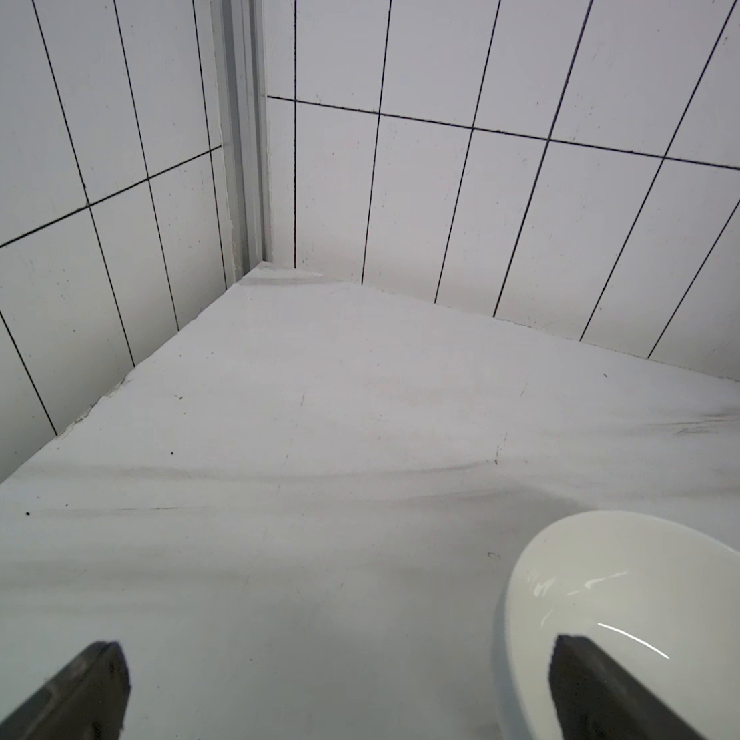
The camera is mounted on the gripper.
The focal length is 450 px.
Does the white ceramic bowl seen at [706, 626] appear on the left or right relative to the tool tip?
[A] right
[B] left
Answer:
A
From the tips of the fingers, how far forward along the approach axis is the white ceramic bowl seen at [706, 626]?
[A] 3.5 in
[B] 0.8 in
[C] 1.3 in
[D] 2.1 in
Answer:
D
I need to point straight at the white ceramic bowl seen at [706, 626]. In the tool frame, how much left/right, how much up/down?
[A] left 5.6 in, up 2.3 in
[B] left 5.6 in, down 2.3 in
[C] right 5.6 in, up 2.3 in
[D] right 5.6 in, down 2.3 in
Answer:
D
